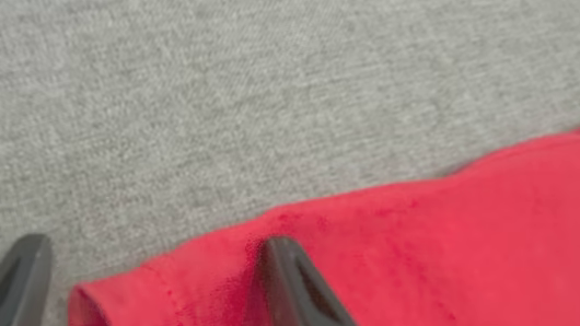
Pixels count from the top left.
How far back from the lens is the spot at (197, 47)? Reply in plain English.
Roughly 4 inches.

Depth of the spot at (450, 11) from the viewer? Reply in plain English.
Roughly 6 inches.

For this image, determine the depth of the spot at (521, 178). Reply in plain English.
Close to 5 inches.

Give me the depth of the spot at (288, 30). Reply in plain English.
Close to 5 inches.

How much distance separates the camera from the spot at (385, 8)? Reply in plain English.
It's roughly 6 inches from the lens.

